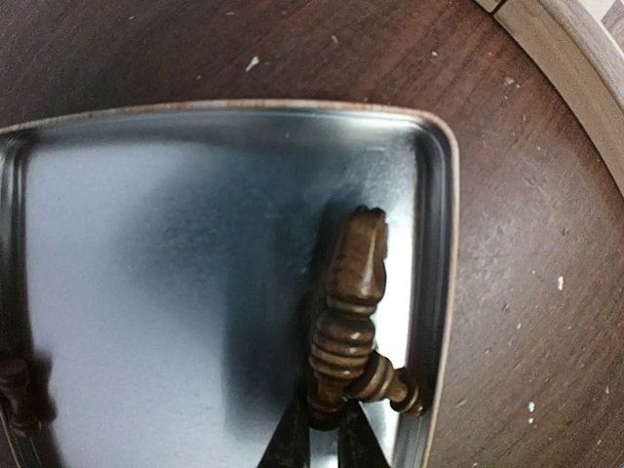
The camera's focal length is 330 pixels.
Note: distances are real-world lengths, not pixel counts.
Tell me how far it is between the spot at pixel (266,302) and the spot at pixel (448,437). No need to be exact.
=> Approx. 3 in.
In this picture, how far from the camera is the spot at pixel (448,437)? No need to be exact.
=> Approx. 4 in.
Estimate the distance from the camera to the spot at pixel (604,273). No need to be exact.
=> Approx. 4 in.
